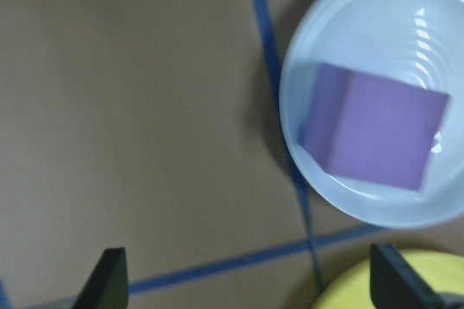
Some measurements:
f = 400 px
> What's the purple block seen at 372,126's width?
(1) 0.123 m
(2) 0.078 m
2
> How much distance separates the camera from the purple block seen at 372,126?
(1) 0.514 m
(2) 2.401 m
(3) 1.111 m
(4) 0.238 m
4
